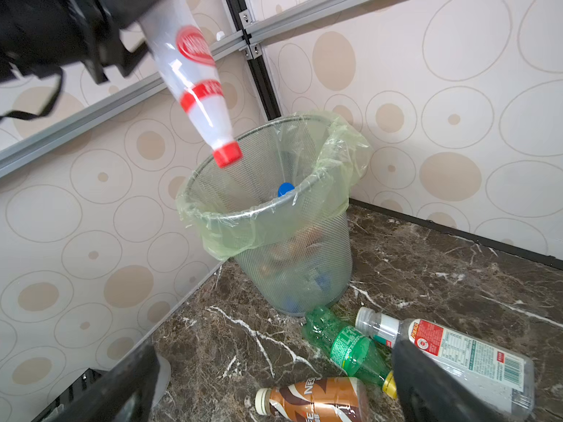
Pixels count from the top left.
Q: Vertically, in the tool's frame, how far is it from the tool tip's line to the brown bottle at pixel 315,404?
A: down by 268 millimeters
Q: From the jaws, how far left or right is the green bottle at pixel 345,348?
A: right by 104 millimeters
Q: camera to the brown bottle at pixel 315,404 distance pls
A: around 326 millimeters
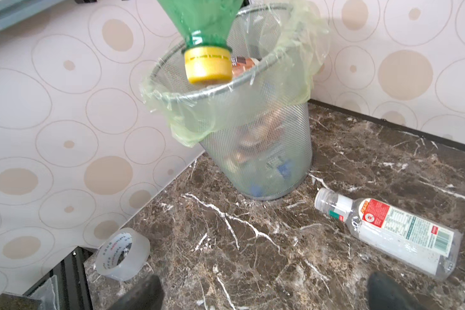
Q: From the jaws, how far left or right is the bin at pixel 257,139?
A: left by 13 millimeters
Q: camera to the bin at pixel 257,139 distance pls
A: around 355 millimeters
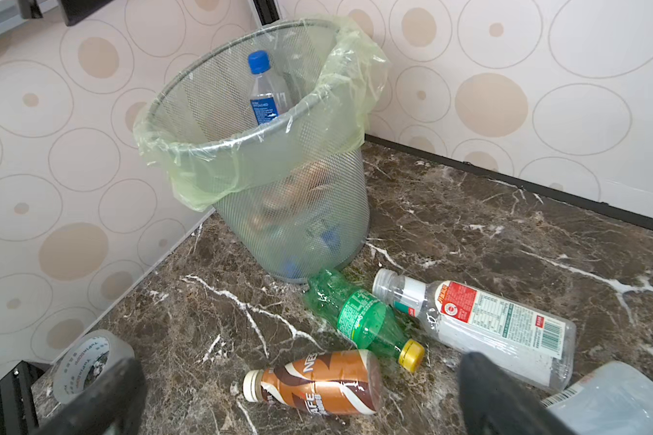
Q: From the jaws, how far left or right is the bin at pixel 290,220?
A: left by 16 millimeters
Q: camera to the brown bottle at pixel 315,383 distance pls
A: around 353 millimeters
